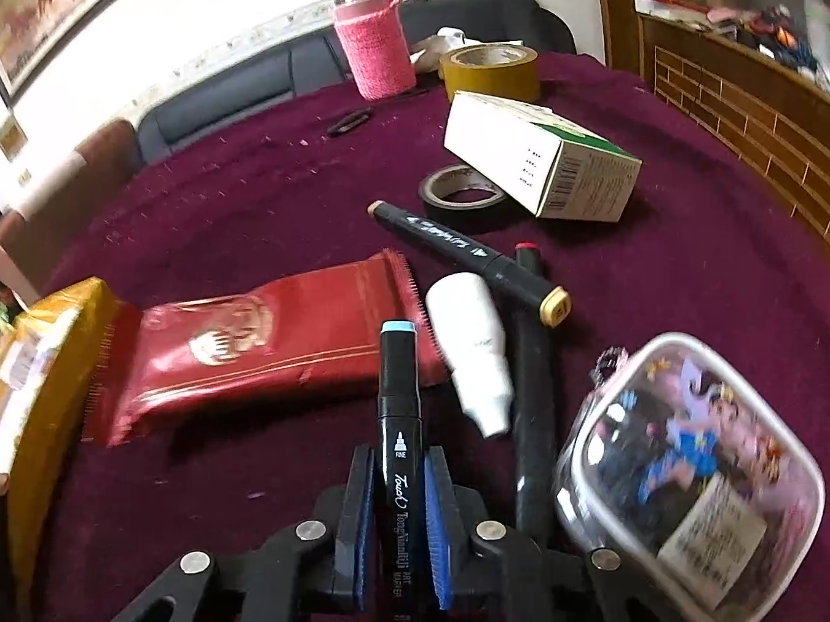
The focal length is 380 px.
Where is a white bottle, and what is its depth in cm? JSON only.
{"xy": [462, 310], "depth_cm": 14.6}
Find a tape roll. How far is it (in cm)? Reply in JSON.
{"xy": [492, 69], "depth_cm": 27.8}
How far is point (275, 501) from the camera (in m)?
0.145
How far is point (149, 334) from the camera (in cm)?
17.4
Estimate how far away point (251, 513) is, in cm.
14.4
